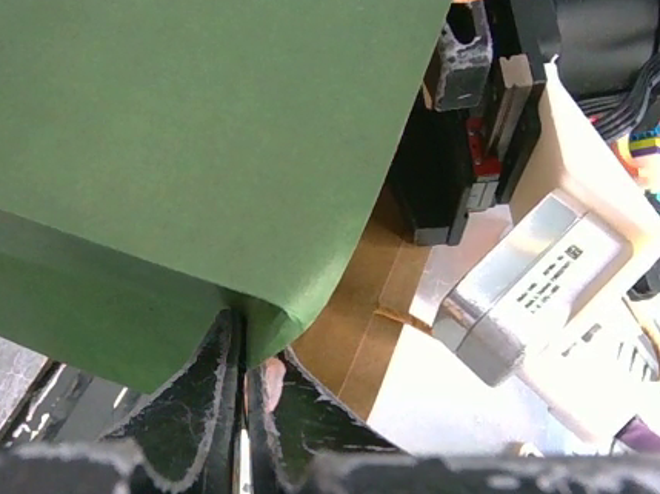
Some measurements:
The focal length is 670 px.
Relative to my gripper, is the green bag at <36, 82> on the left or the right? Format: JSON
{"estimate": "left"}
Advance the TCP 2 inches along its approach direction: would it remain short of the green bag at <36, 82>? Format: JSON
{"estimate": false}
